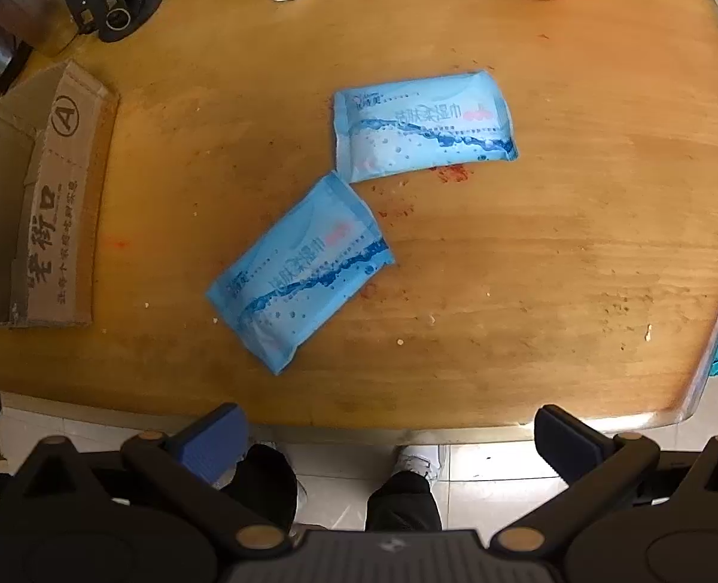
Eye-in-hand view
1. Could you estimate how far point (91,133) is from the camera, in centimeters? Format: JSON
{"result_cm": 32.8}
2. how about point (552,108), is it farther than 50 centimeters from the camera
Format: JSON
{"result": false}
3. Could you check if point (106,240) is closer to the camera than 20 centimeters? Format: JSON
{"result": false}
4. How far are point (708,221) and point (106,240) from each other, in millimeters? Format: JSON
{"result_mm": 491}
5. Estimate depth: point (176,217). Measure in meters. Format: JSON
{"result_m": 0.329}
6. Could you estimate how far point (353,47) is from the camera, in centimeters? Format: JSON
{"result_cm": 32.7}
